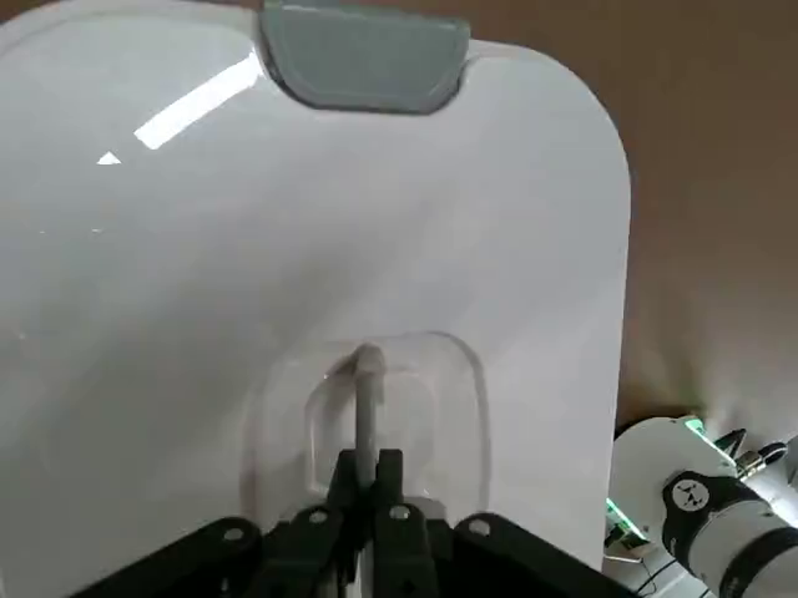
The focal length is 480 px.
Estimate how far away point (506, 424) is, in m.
0.19
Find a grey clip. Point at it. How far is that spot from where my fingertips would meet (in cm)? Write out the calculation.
Where the fingertips would meet: at (374, 470), depth ~ 15.6 cm
Grey clip: at (339, 56), depth ~ 13.7 cm
Forward = object depth - fingertip depth = 13.7 - 15.6 = -1.9 cm
Right of the fingertips ~ -0.9 cm
Down from the fingertips ~ -12.5 cm
Straight-line distance = sqrt(forward**2 + right**2 + down**2) = sqrt((-1.9)**2 + (-0.9)**2 + (-12.5)**2) = 12.7 cm
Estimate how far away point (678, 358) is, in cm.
53.2
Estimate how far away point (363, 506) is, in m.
0.13
